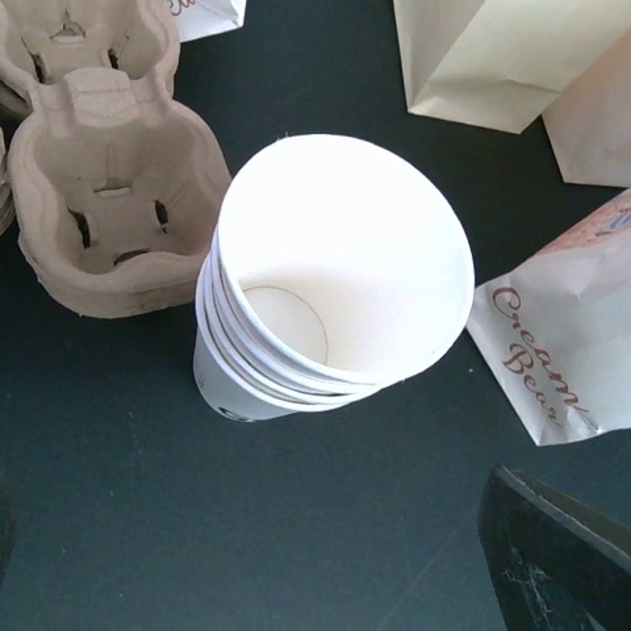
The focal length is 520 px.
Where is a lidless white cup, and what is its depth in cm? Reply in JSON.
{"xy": [345, 259], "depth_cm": 22.8}
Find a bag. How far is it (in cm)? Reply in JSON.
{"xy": [485, 62], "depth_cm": 37.5}
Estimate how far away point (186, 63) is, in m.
0.389
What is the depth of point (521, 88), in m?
0.397
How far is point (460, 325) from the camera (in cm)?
16.6
